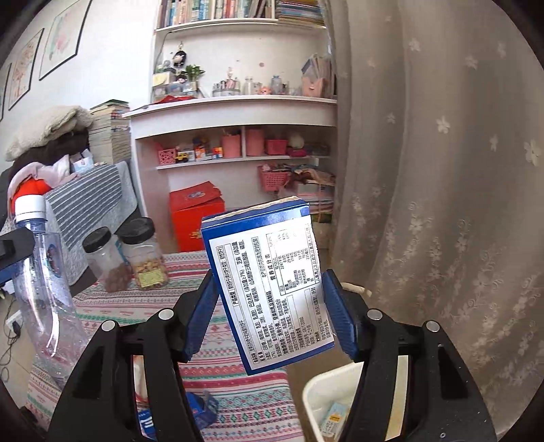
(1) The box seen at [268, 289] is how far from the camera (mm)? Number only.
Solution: 109
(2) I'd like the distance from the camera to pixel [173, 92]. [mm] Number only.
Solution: 838
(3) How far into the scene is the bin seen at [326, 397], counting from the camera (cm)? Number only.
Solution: 26.8
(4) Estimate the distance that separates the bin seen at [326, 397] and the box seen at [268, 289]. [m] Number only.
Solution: 0.337
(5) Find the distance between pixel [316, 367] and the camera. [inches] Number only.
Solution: 20.3
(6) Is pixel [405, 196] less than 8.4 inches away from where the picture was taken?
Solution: no
